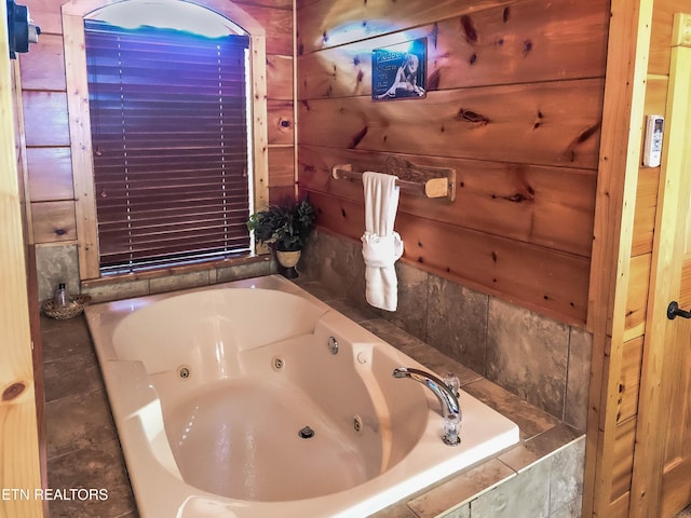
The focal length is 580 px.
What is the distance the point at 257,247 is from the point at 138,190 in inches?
28.2

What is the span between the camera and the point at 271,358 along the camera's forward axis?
2904 mm

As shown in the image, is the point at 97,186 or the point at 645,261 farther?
the point at 97,186

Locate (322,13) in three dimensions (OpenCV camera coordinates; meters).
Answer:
(-0.12, -1.22, 2.87)

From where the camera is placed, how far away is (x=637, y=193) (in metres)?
1.61

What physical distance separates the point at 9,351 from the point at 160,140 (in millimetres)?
2425

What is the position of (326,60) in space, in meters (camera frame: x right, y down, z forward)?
(-0.09, -0.98, 2.86)

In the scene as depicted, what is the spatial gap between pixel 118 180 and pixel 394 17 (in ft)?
4.96

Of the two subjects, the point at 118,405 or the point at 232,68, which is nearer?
the point at 118,405

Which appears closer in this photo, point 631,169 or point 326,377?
point 631,169

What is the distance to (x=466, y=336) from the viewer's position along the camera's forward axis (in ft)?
7.21

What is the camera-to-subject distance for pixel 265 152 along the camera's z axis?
3.16 metres

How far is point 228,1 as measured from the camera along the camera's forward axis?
2.91 m

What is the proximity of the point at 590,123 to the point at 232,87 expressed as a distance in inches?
77.7

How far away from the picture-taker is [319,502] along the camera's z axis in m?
1.44

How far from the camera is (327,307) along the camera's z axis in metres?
2.76

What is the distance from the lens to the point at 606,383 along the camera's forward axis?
5.57 feet

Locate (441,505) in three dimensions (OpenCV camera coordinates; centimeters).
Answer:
(24, 63, 147)

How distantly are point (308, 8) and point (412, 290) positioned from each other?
1.60 meters

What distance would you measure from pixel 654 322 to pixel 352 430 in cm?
120

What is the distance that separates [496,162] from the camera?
6.36 feet

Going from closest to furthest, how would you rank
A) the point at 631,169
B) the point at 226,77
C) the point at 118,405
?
the point at 631,169
the point at 118,405
the point at 226,77

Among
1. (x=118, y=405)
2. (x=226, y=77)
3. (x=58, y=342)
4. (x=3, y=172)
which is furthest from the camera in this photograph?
(x=226, y=77)
